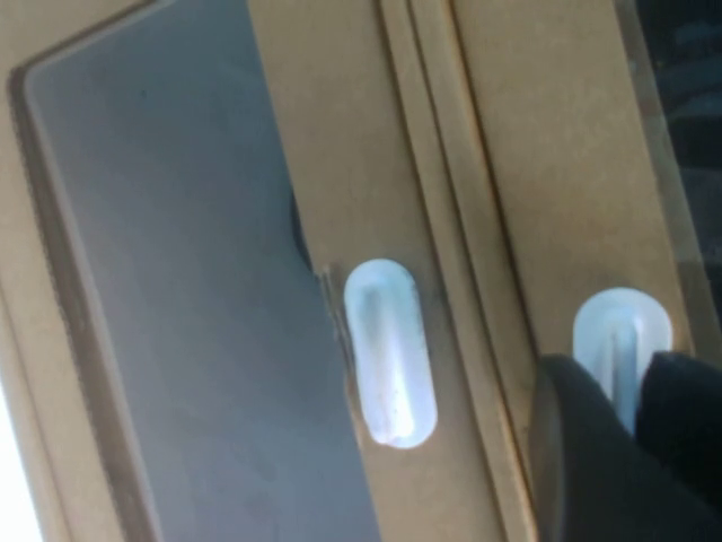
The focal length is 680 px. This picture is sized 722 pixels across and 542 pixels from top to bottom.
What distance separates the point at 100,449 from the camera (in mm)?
180

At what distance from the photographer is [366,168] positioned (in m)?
0.136

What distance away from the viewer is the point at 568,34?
0.391 feet

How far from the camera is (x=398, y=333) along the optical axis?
134 millimetres

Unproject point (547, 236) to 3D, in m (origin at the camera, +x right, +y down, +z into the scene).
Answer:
(0.035, -0.008, 0.124)

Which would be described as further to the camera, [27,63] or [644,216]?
[27,63]

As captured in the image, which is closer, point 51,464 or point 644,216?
point 644,216

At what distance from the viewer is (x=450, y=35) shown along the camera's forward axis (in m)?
0.126

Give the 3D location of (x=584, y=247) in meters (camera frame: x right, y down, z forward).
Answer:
(0.041, -0.005, 0.122)

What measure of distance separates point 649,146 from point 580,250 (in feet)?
0.069

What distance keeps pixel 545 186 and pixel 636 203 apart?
0.61 inches

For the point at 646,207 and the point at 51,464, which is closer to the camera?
the point at 646,207

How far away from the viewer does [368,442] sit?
0.143 metres

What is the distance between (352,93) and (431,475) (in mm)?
78

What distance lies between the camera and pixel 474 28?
12.5cm

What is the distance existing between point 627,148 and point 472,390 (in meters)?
0.053

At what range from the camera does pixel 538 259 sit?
125 millimetres
